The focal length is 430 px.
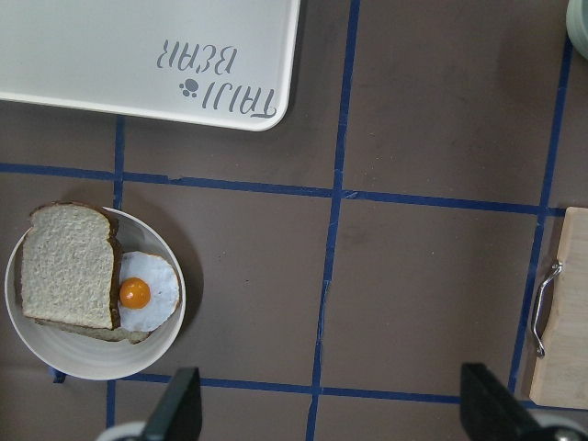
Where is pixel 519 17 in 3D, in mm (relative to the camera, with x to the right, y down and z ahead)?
(239, -217, 455)

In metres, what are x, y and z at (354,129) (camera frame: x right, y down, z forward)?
(0.064, -0.101, 0.470)

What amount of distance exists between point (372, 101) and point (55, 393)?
506mm

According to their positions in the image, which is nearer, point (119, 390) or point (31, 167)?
point (31, 167)

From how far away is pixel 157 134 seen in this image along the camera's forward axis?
0.47m

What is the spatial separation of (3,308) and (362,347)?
426 millimetres

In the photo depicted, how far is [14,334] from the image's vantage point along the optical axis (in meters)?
0.50

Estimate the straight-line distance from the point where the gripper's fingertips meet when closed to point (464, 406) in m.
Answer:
0.05

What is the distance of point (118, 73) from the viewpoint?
1.505 ft

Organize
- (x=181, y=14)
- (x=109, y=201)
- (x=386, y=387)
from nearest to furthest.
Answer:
(x=181, y=14) < (x=109, y=201) < (x=386, y=387)

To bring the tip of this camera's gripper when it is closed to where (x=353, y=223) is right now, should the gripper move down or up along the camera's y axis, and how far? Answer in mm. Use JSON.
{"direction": "up", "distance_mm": 54}

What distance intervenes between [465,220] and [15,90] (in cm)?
51.7

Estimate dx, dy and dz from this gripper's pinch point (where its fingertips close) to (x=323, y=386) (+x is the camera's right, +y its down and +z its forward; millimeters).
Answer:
(22, 141, 353)

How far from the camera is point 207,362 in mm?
506

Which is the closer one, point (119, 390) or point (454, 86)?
point (454, 86)

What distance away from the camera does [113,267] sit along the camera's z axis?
17.51 inches

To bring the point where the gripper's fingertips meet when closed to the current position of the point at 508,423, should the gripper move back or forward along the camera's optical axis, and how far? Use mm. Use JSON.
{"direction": "back", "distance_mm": 48}

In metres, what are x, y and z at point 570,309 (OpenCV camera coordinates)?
(0.315, 0.102, 0.489)

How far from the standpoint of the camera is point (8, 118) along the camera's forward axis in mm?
466

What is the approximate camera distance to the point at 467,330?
50.5cm

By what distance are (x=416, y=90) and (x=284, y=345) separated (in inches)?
12.85

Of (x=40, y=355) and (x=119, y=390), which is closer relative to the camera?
(x=40, y=355)

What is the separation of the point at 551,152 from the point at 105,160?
49.7 centimetres

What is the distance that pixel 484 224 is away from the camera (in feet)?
1.60

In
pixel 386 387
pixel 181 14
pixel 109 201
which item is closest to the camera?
pixel 181 14

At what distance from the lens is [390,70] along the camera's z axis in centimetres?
46.2

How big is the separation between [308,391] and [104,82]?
0.42 m
